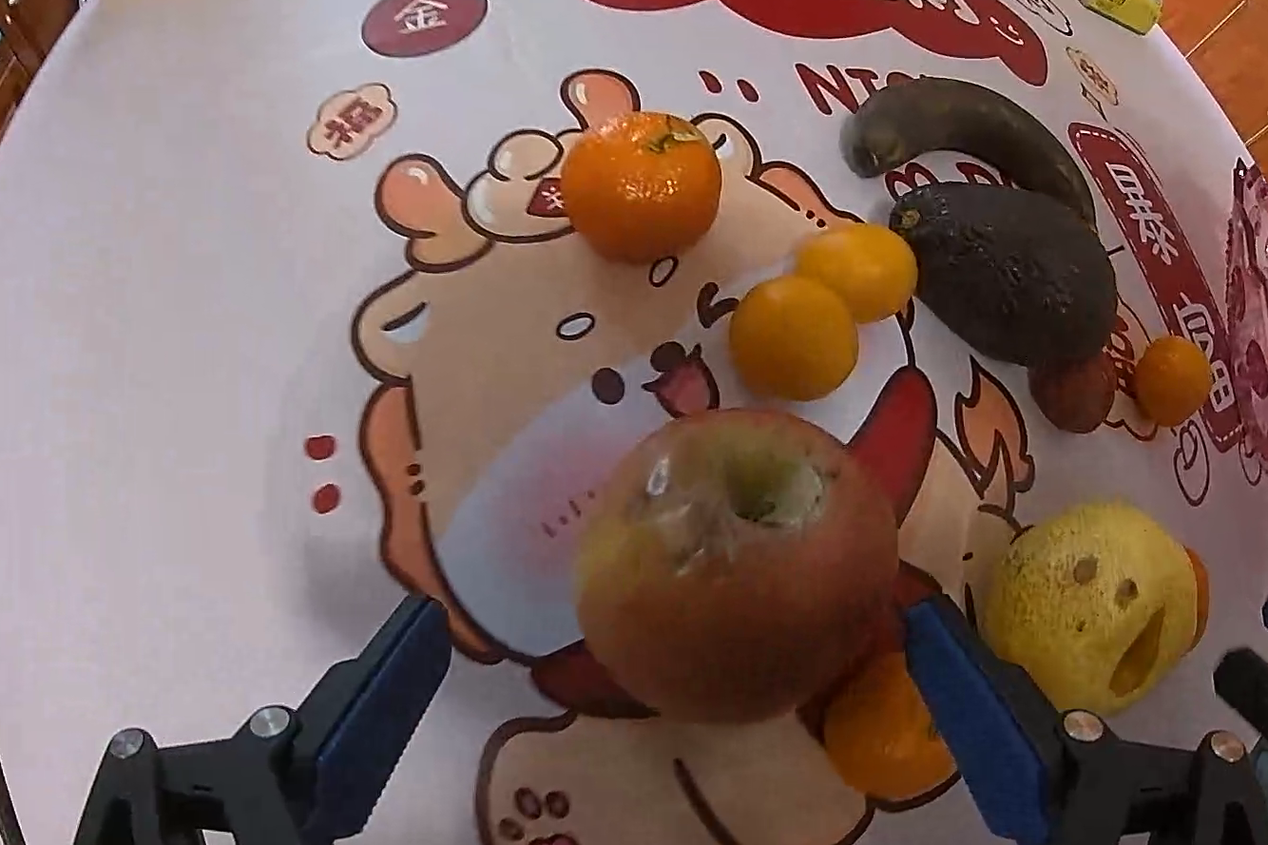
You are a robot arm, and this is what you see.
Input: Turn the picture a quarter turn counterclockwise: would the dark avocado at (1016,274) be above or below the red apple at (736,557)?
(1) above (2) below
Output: (1) above
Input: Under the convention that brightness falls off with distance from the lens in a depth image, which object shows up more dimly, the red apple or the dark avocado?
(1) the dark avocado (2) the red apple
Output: (1) the dark avocado
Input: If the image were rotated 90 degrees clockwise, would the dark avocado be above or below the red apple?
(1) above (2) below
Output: (2) below
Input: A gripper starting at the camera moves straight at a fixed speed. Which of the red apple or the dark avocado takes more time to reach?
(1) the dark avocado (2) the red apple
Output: (1) the dark avocado
